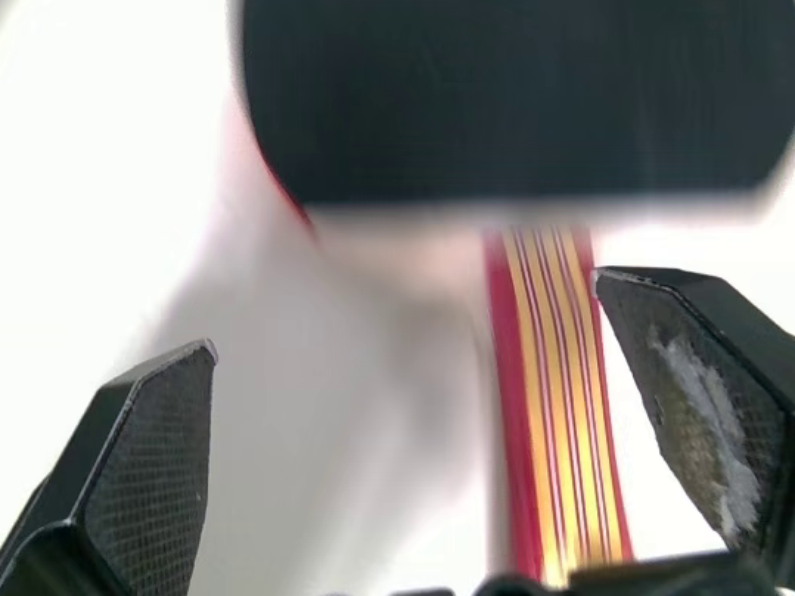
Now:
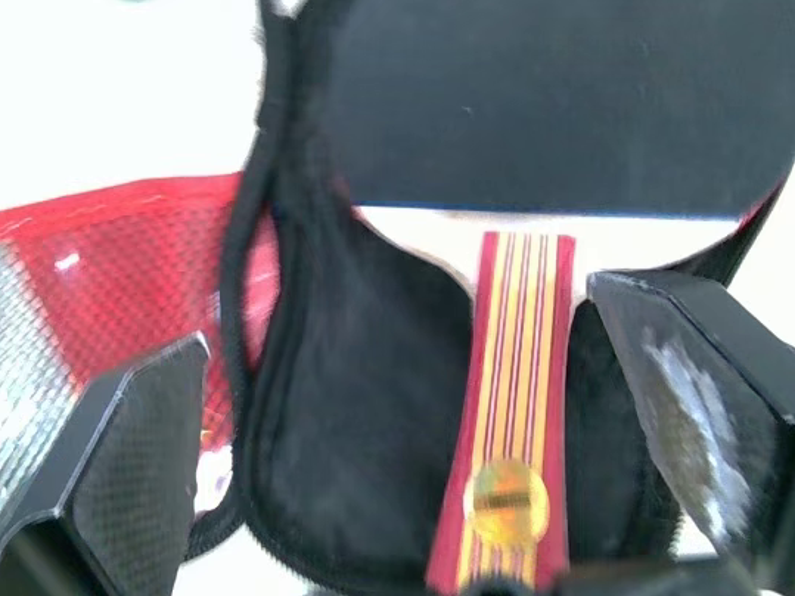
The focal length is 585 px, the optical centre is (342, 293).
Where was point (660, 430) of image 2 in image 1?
on the gripper
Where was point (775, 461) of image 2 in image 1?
on the gripper
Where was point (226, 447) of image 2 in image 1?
out of view
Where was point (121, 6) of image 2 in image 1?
out of view
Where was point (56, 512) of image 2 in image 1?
on the gripper
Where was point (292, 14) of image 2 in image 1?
out of view
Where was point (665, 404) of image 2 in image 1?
on the gripper
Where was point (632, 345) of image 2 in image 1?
on the gripper
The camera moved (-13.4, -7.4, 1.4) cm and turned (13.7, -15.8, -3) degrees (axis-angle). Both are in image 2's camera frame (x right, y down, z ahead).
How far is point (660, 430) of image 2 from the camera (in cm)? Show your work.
Match in image 1: it moves with the camera, so can't triangulate
Depth by eye: about 8.3 cm
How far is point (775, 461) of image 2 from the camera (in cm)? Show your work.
Match in image 1: it moves with the camera, so can't triangulate
Depth by eye: about 6.0 cm
